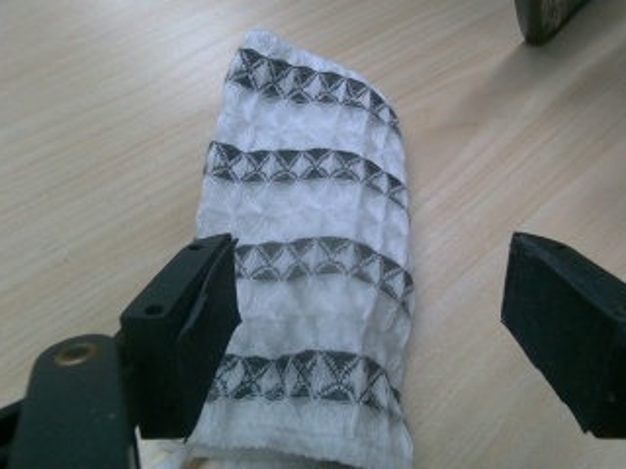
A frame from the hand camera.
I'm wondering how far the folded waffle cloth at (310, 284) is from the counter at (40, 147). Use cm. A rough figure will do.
The straight-line distance between the counter at (40, 147) and the folded waffle cloth at (310, 284) is 15 cm.
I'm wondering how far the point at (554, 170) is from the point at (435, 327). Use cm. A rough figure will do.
The straight-line distance between the point at (435, 327) and the point at (554, 170) is 9 cm.
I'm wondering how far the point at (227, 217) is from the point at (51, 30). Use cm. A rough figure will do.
The straight-line distance between the point at (51, 30) and the point at (227, 217) is 19 cm.
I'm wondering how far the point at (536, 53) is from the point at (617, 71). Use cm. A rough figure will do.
The straight-line distance between the point at (617, 71) and the point at (536, 53) is 4 cm.
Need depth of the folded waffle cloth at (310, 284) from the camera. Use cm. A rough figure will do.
Along the camera's viewing axis, the folded waffle cloth at (310, 284) is 13 cm out.
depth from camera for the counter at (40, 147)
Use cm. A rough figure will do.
As far as I can tell, the counter at (40, 147) is 20 cm from the camera.
